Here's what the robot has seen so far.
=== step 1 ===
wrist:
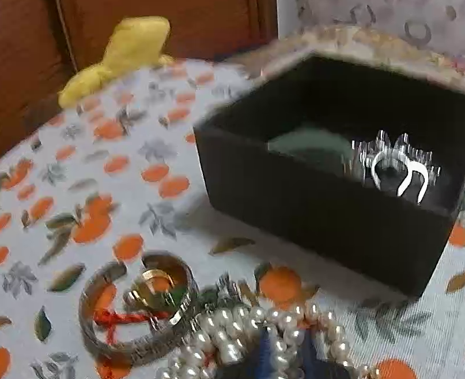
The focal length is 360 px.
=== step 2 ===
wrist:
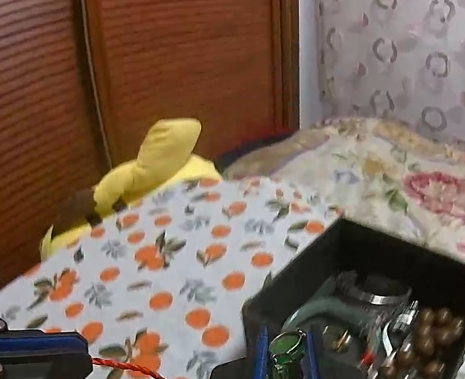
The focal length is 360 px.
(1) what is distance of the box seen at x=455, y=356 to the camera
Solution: 15.8 cm
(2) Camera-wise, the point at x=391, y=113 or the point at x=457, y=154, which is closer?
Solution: The point at x=457, y=154
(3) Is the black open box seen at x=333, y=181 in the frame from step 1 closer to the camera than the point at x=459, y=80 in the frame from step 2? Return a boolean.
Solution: True
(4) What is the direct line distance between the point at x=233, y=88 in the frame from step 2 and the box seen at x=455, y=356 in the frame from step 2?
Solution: 109.1 cm
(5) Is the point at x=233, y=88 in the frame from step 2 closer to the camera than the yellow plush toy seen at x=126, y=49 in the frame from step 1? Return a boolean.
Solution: False
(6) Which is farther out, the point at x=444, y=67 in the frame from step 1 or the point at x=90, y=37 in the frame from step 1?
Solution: The point at x=444, y=67 in the frame from step 1
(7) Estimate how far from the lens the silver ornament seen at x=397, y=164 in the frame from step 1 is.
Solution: 20.6 cm
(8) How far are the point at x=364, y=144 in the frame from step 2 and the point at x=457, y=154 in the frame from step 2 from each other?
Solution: 38.3 cm
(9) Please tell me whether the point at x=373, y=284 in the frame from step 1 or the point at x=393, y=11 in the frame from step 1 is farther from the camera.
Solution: The point at x=393, y=11 in the frame from step 1
